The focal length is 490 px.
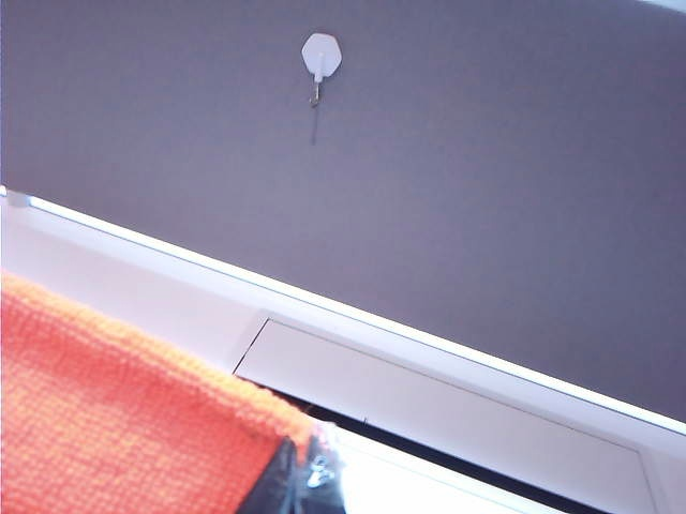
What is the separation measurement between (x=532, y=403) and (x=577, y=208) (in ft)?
0.65

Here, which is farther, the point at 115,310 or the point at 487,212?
the point at 115,310

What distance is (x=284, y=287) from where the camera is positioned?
1.702ft

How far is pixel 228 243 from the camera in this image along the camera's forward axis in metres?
0.49

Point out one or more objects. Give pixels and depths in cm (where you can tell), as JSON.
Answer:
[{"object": "white hook", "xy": [318, 54], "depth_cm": 37.7}, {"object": "cloth", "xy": [108, 407]}]

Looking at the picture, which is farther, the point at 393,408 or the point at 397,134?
the point at 393,408

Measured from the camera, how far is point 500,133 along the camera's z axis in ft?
1.23

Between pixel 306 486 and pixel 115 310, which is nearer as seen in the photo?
pixel 306 486

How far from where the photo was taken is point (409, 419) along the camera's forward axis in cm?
42.3

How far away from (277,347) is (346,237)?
0.401 feet

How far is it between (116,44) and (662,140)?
1.429ft

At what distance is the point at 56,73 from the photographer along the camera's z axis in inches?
17.33

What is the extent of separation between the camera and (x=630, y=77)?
1.096 ft

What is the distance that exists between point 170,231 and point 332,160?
0.20 meters

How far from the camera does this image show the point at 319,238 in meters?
0.46

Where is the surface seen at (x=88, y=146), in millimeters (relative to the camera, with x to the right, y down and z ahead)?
(-251, -105, 472)

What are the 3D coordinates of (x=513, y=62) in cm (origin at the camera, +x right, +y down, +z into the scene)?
(11.7, -13.7, 34.7)

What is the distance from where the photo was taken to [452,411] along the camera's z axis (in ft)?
1.45
